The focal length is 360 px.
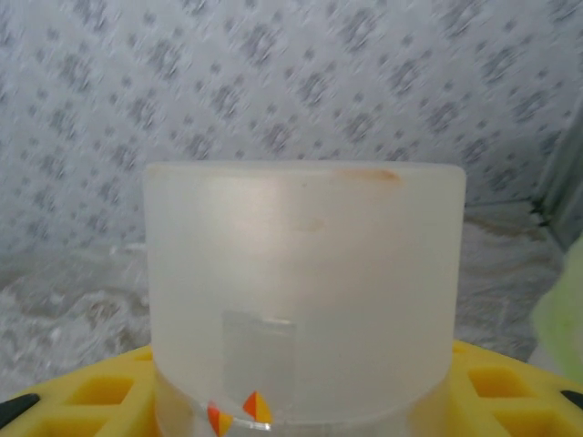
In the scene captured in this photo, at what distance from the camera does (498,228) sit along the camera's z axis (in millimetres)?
549

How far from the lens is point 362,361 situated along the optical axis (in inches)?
2.32

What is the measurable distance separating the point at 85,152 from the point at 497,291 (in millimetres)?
618

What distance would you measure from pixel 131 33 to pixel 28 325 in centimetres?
45.9

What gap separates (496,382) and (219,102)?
0.463 metres

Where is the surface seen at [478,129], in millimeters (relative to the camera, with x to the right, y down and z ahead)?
(265, -127, 503)

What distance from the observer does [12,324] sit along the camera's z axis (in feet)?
1.796

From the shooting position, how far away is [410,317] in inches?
2.43

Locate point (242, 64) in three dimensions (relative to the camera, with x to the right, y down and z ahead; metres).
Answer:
(-0.061, -0.189, 0.433)

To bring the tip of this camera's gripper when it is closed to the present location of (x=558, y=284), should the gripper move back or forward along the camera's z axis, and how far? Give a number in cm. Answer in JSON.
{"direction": "forward", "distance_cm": 14.9}

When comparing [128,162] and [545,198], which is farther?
[545,198]

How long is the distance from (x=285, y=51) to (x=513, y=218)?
43.1 centimetres

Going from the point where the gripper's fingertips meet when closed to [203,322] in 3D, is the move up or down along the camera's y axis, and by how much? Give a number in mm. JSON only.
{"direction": "up", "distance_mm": 17}

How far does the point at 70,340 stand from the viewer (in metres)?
0.514

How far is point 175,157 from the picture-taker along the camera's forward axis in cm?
53.1

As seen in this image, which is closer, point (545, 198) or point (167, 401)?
point (167, 401)

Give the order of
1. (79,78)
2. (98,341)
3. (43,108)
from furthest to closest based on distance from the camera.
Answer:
(98,341)
(43,108)
(79,78)

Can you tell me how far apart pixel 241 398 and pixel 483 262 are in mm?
534

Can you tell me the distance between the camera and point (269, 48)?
0.420 meters

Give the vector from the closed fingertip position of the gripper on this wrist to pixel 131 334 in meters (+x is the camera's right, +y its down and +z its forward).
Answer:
(-0.233, 0.131, 0.414)

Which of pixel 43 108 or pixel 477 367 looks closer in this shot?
pixel 477 367

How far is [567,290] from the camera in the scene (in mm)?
224

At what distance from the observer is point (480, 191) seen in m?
0.587

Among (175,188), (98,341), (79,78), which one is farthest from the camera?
(98,341)

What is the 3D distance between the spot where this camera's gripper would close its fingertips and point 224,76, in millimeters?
420

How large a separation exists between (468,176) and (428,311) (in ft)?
1.864

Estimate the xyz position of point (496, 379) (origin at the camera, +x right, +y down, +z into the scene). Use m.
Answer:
(0.039, 0.031, 0.067)
